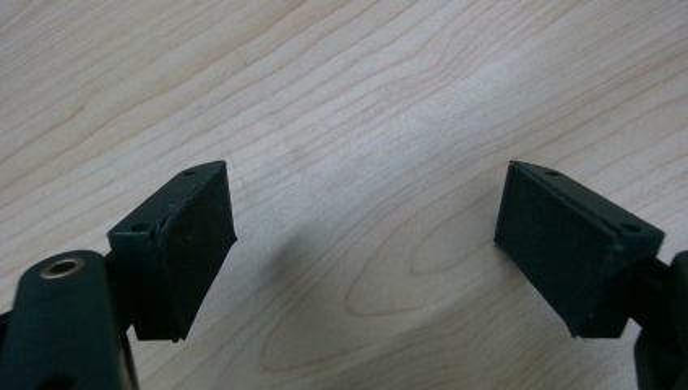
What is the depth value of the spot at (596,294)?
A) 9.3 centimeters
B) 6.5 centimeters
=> B)
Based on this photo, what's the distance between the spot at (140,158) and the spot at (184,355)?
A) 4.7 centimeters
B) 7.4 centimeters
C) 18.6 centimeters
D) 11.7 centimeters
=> B)
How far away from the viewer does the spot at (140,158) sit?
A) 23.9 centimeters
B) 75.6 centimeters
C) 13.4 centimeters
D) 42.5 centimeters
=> C)
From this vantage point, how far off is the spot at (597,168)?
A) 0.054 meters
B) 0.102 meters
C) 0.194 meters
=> B)
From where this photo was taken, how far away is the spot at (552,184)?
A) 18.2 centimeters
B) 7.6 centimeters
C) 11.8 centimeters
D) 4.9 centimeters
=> B)
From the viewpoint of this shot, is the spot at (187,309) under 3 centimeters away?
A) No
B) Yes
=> A)
